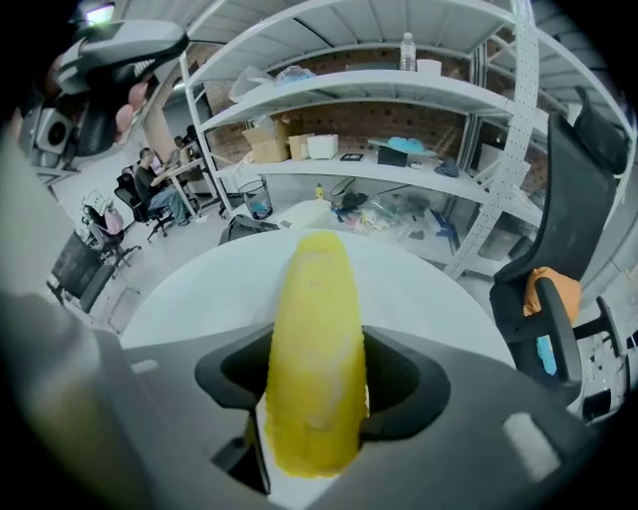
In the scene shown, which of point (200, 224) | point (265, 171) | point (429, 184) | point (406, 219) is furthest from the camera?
point (200, 224)

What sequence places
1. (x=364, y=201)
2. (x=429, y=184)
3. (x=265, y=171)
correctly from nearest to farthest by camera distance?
(x=429, y=184) → (x=265, y=171) → (x=364, y=201)

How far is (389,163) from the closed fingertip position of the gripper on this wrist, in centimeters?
79.4

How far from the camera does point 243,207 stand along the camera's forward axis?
1.408 m

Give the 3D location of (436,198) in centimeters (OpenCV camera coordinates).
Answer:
(88.8, -41.3, 95.4)

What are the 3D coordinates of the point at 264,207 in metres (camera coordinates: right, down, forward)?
(-0.463, -0.369, 1.172)

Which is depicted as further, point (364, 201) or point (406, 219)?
point (364, 201)

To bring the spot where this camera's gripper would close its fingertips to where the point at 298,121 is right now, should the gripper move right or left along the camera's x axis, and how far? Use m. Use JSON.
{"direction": "left", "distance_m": 0.143}

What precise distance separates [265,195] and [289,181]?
0.472 m

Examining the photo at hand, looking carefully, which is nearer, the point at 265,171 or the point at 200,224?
the point at 265,171

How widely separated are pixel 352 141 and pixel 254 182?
0.873m

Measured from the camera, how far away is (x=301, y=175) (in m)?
1.378

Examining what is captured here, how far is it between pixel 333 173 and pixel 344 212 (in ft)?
1.281

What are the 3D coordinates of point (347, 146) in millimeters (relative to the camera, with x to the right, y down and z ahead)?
(225, -890, 1106)

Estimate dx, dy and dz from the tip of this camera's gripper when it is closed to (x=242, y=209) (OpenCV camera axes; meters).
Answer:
(-0.776, -0.481, 1.274)

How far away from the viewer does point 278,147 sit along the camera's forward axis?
782mm

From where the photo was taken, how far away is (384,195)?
1054 mm

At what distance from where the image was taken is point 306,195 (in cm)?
138.0

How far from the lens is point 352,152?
0.836 meters

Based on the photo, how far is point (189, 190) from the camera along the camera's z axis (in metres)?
2.442

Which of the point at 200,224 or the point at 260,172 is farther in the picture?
the point at 200,224

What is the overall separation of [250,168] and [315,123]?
2.300ft

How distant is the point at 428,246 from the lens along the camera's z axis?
2.626 ft

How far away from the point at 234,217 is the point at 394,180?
1.408 meters

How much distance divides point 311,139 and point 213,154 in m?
0.990

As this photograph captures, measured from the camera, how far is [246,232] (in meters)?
1.216
